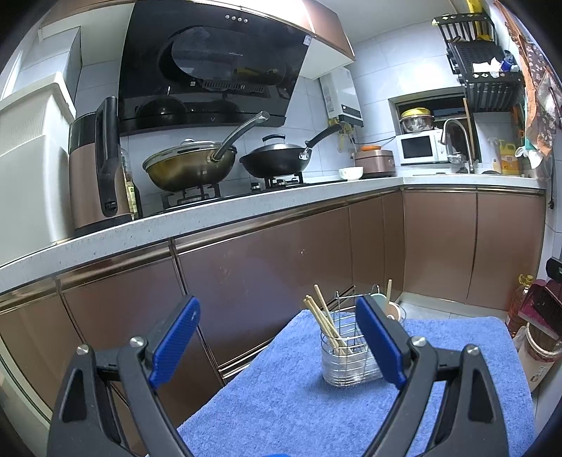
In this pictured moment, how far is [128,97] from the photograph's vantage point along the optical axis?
558 mm

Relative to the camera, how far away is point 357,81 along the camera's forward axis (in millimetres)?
1474

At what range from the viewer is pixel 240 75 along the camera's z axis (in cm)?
70.3

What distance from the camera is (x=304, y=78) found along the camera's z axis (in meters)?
1.29

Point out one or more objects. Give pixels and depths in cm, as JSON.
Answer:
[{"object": "white counter", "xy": [211, 218], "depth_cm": 40.9}, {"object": "blue towel", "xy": [292, 397], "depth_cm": 30.7}]

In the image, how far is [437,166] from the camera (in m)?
1.22

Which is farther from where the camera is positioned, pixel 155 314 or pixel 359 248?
pixel 359 248

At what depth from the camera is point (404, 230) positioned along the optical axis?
109.9cm

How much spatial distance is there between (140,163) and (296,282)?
0.80m

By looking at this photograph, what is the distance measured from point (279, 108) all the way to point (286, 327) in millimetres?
1074

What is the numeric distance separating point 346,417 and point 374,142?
1.84 meters

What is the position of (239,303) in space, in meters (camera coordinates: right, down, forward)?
(-0.088, 0.154, 0.472)

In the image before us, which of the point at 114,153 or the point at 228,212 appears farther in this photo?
the point at 228,212

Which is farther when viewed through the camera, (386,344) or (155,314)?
(155,314)

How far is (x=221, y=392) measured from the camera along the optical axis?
1.065ft

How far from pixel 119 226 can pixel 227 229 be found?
21.8 cm

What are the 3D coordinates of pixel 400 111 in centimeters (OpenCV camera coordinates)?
(105.3, -107.1, 141.0)

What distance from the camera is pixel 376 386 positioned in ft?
0.94
